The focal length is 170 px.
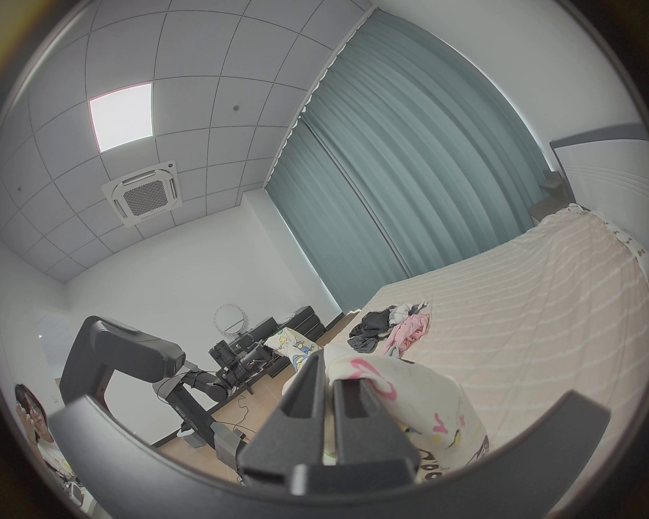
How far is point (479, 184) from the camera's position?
1.095 metres

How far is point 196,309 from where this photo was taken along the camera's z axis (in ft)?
7.518

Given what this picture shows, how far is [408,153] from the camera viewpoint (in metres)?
1.394

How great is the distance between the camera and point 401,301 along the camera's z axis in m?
1.319

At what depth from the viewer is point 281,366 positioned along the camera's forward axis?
232.7 cm

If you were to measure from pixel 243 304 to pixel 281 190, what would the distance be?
2.073m

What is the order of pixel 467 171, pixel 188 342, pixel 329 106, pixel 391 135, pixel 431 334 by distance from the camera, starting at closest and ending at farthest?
pixel 431 334 → pixel 467 171 → pixel 391 135 → pixel 329 106 → pixel 188 342

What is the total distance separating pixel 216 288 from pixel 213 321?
0.539 m

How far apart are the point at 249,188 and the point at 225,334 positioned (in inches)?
101.81

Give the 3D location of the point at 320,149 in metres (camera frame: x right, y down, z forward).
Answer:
(-0.041, -1.432, 2.035)

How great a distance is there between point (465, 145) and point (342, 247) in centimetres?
189.4

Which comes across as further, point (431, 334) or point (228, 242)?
point (228, 242)

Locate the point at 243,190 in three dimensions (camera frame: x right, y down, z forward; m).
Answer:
(-1.504, -1.297, 2.961)

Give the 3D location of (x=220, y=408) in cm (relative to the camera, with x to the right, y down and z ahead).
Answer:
(-155.8, 224.1, 189.0)

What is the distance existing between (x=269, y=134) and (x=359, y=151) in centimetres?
134.8

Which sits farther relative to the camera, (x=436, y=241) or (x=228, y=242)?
(x=228, y=242)

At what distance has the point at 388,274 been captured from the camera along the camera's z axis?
7.023 ft

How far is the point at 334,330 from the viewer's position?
2806 mm

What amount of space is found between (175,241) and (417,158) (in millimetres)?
3624

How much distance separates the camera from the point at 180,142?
1.353 m

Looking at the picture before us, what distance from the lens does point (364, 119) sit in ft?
4.926

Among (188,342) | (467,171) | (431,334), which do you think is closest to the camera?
(431,334)

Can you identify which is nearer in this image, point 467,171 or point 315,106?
point 467,171
